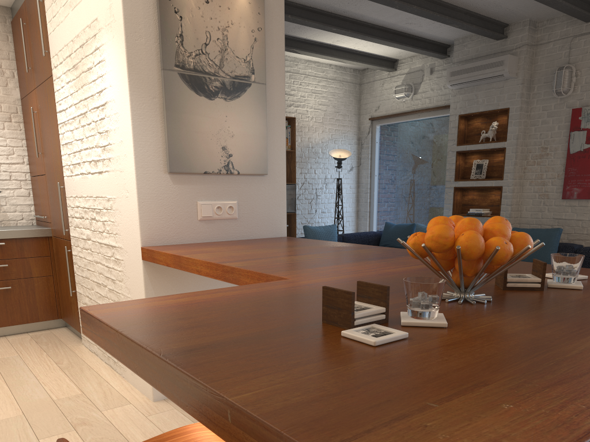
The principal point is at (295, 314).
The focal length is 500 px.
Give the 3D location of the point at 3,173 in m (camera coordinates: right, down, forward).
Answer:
(-2.68, -1.30, 4.63)

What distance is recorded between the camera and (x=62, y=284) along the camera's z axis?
172 inches

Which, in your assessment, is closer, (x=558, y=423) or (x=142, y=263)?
(x=558, y=423)

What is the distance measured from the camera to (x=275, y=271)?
6.11ft

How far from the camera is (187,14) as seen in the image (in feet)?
8.71

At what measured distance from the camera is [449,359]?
0.87 metres

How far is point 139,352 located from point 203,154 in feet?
6.99

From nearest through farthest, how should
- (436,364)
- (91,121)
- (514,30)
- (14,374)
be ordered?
1. (436,364)
2. (91,121)
3. (14,374)
4. (514,30)

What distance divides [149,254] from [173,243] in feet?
0.75

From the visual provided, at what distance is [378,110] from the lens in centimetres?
757

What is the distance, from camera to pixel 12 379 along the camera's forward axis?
336 centimetres

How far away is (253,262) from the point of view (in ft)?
6.94

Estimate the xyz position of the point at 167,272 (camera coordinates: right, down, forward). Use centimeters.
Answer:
(-73, -24, 288)

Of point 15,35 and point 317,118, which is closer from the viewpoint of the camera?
point 15,35

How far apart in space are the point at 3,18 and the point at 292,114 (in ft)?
12.2

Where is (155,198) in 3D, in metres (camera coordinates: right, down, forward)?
(-0.77, -0.64, 2.76)

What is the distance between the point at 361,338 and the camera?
3.16 ft

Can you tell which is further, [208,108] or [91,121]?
[91,121]

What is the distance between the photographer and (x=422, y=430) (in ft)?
2.00

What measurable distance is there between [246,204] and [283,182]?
0.31m

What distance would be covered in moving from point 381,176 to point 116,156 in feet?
18.6

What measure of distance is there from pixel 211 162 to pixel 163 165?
28cm

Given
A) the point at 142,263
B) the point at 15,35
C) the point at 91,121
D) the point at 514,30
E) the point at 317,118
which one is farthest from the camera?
the point at 317,118
